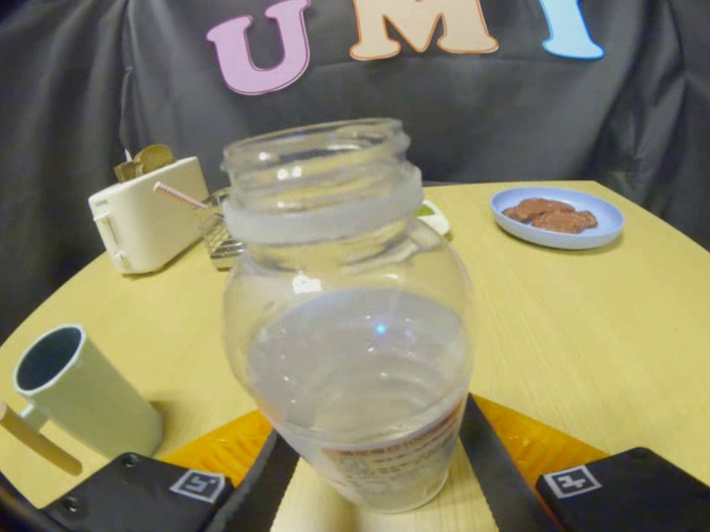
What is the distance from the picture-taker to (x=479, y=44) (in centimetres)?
55.9

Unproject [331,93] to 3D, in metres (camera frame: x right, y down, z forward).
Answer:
(-0.069, -0.482, 0.712)

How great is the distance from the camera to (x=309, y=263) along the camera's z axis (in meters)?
0.067

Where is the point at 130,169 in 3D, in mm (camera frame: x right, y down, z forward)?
(-399, -193, 463)

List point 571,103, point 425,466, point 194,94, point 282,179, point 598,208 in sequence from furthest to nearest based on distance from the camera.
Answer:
point 194,94
point 571,103
point 598,208
point 425,466
point 282,179

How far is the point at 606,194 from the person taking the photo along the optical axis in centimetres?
49.9

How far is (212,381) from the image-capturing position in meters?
0.234

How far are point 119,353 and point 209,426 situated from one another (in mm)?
180

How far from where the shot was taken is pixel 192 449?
93 millimetres

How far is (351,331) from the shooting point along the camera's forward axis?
0.066 metres

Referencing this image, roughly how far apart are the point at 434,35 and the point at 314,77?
312 millimetres

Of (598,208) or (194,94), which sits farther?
(194,94)

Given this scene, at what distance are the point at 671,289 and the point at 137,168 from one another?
78.4 centimetres

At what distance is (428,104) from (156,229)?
64.0cm

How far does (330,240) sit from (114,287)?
1.784 ft

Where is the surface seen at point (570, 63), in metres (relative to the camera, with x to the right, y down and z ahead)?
(0.483, -0.557, 0.510)

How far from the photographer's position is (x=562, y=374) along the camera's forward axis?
182 mm

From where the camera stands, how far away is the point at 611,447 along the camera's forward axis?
0.119 metres

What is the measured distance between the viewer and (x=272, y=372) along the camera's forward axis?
0.069m

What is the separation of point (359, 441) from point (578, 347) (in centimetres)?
21.1

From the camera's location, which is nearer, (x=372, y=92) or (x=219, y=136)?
(x=372, y=92)

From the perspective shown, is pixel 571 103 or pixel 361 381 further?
pixel 571 103

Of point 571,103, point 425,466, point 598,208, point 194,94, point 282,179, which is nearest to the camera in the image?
point 282,179
